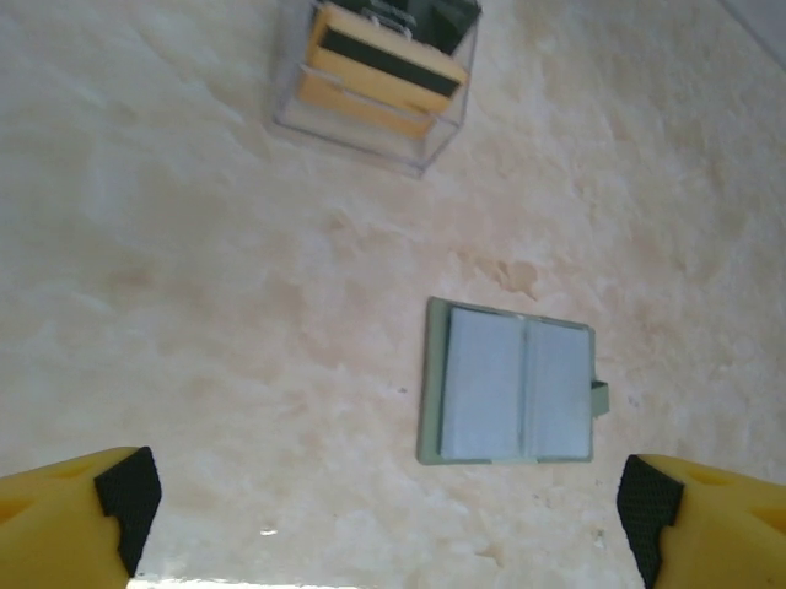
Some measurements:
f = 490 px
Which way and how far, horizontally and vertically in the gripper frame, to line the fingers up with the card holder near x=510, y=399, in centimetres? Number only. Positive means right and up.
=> [8.4, -13.6]
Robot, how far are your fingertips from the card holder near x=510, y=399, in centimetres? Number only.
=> 25.5
